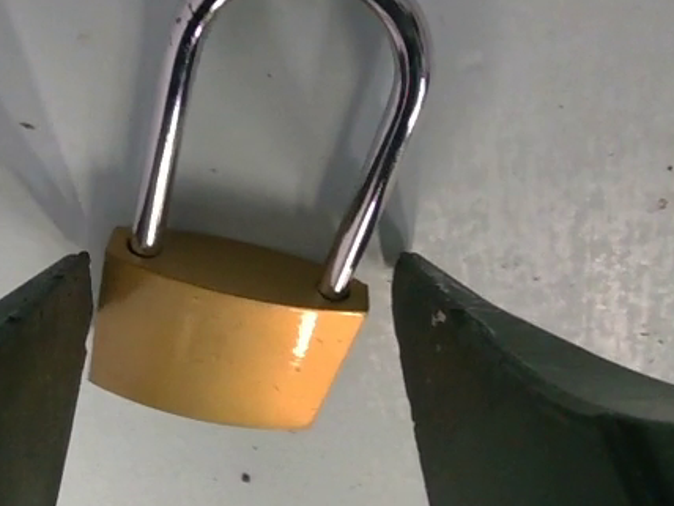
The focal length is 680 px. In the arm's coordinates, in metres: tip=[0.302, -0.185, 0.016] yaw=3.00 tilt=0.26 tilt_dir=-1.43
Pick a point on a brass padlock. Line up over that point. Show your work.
Brass padlock: pixel (225, 320)
Where the gripper would land: (240, 270)
Gap right in the picture ≈ -0.002 m
Gap up in the picture ≈ -0.001 m
Picture right, in the arm's axes = (cos(yaw), sin(yaw)) = (cos(3.00), sin(3.00)) = (-0.990, 0.141)
Picture up, in the arm's axes = (-sin(yaw), cos(yaw)) = (-0.141, -0.990)
Move = gap right × picture right + gap up × picture up = -0.002 × (-0.990, 0.141) + (-0.001) × (-0.141, -0.990) = (0.002, 0.001) m
Goal = tip + move = (0.302, -0.185) + (0.002, 0.001) = (0.304, -0.184) m
Length of the move = √(0.002² + 0.001²) = 0.002 m
Lined up before moving (within 0.02 m)? 0.002 < 0.02, so yes
